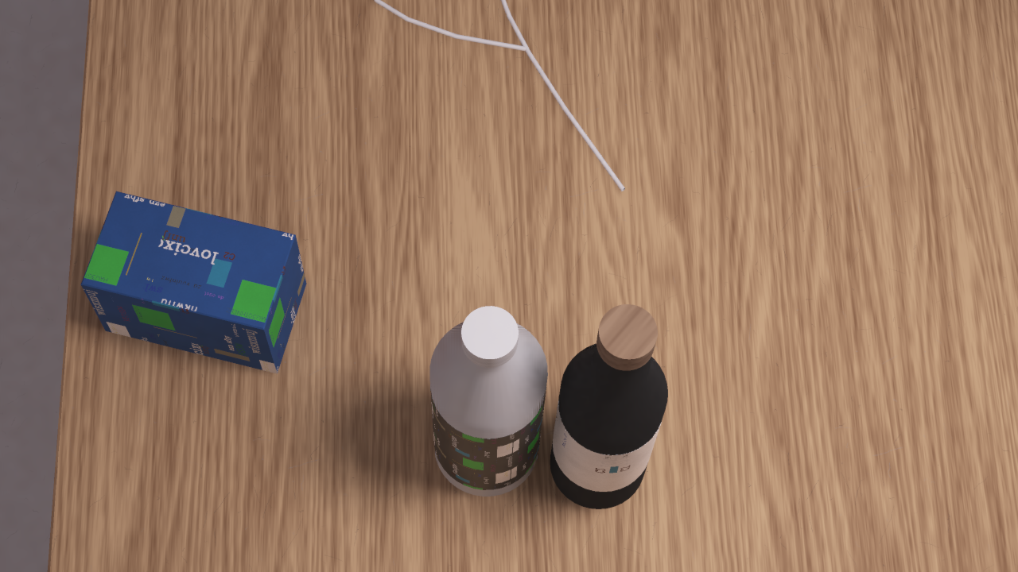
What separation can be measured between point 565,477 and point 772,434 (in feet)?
0.473

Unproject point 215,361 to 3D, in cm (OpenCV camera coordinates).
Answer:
(-18.8, 4.9, 112.5)

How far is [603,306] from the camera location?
3.758 ft

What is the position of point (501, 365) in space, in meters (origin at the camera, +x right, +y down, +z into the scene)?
(-0.004, 0.043, 0.937)

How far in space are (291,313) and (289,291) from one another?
0.026 metres

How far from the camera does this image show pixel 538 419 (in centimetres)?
100.8

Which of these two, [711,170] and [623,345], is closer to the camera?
[623,345]

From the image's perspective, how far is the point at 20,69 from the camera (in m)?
2.126

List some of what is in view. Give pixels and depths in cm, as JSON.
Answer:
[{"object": "box", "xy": [196, 281], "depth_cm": 106.0}]

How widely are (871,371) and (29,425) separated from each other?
3.706 ft

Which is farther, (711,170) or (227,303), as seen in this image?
(711,170)

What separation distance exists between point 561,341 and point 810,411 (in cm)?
16.4

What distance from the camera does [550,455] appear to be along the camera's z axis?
1.096 metres

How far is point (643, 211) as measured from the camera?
117.2 centimetres

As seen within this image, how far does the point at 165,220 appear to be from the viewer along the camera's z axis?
1075 mm

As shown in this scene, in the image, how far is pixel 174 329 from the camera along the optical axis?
1.092 metres

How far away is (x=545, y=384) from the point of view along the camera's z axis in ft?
3.199

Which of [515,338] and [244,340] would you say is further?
[244,340]
